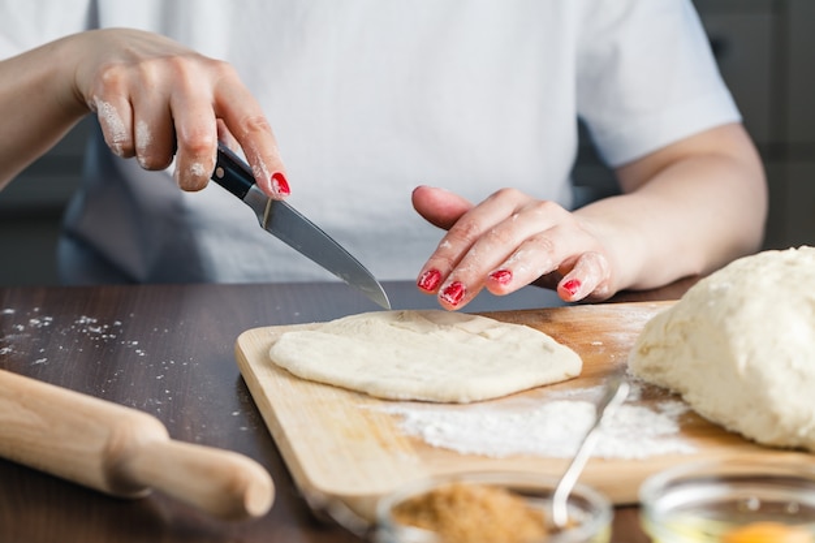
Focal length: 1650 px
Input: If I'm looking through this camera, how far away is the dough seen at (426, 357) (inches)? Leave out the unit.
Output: 41.1
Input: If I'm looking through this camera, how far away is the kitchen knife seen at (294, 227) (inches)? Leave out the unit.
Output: 44.7
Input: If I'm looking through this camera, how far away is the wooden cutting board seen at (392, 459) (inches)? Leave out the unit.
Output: 35.3
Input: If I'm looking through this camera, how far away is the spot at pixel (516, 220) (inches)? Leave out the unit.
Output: 46.0
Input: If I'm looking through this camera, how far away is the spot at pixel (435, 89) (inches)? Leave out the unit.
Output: 59.0
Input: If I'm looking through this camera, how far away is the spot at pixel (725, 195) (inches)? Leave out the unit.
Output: 56.8
